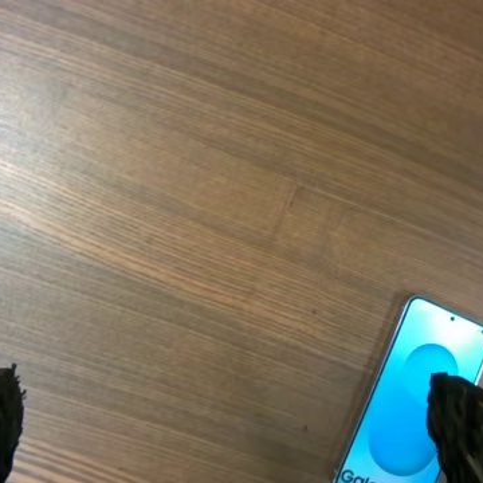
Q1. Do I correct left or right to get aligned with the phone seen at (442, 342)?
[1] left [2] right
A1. [2]

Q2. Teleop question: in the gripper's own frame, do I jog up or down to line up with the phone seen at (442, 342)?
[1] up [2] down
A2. [2]

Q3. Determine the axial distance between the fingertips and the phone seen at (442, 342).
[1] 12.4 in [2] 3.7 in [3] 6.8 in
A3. [3]

